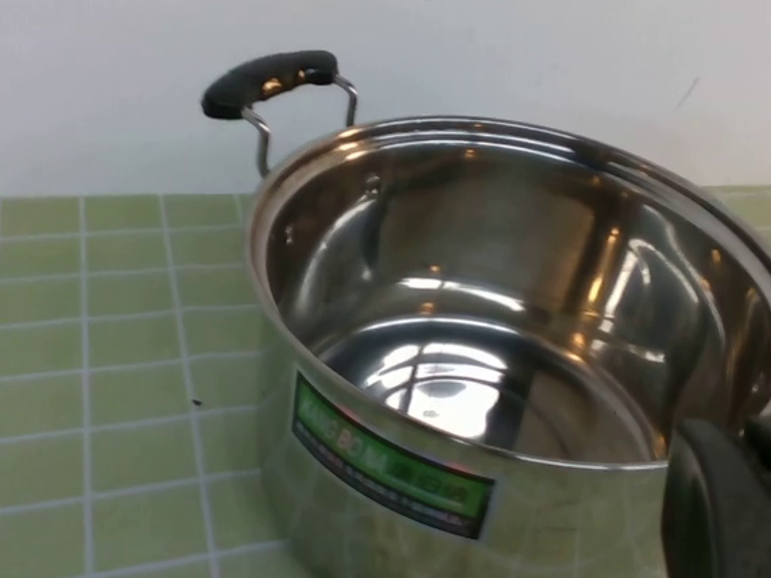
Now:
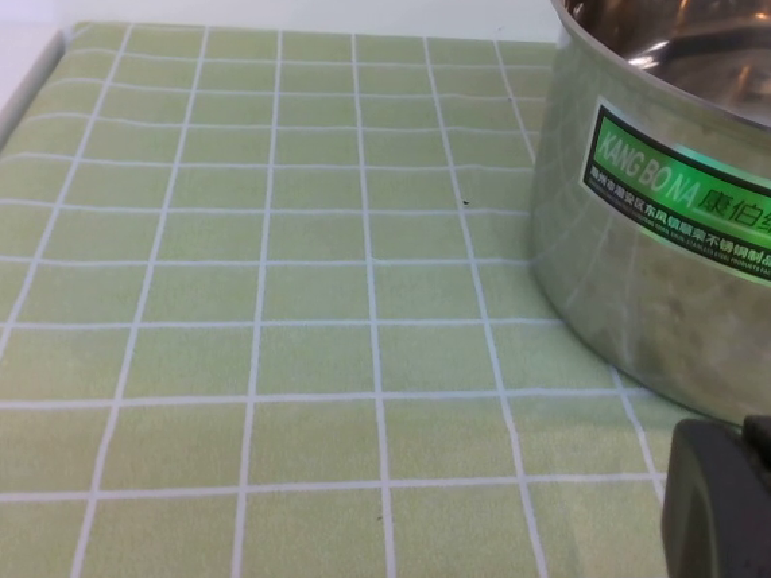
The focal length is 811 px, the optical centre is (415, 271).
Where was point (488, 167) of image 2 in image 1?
[224, 355]
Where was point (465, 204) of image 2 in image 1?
[197, 404]
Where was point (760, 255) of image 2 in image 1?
[446, 515]
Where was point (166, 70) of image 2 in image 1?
out of view
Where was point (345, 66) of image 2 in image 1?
[72, 238]
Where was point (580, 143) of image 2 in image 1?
[285, 391]
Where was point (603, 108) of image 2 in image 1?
[299, 373]
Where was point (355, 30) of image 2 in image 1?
[84, 194]
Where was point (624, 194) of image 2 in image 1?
[326, 452]
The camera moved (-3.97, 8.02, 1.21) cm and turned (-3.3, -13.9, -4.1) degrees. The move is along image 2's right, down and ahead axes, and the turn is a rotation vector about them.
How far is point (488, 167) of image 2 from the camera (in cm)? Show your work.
In image 1: (224, 355)
Lens distortion: small
Without the rotation = (224, 355) rotated by (3.3, 13.9, 4.1) degrees = (421, 300)
Shift in y = 300 − 167 = 133 px
Pixels from centre = 300 − 271 = 29 px
Depth = (focal length × move down − pixels from centre × move ahead) / shift = (811 × 8.02 − 29 × 1.21) / 133 = (6504.22 − 35.09) / 133 = 6469.13 / 133 = 48.6 cm
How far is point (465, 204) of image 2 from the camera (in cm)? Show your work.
In image 1: (197, 404)
Lens distortion: small
Without the rotation = (197, 404) rotated by (3.3, 13.9, 4.1) degrees = (393, 344)
Shift in y = 344 − 204 = 140 px
Pixels from centre = 344 − 271 = 73 px
Depth = (focal length × move down − pixels from centre × move ahead) / shift = (811 × 8.02 − 73 × 1.21) / 140 = (6504.22 − 88.33) / 140 = 6415.89 / 140 = 45.8 cm
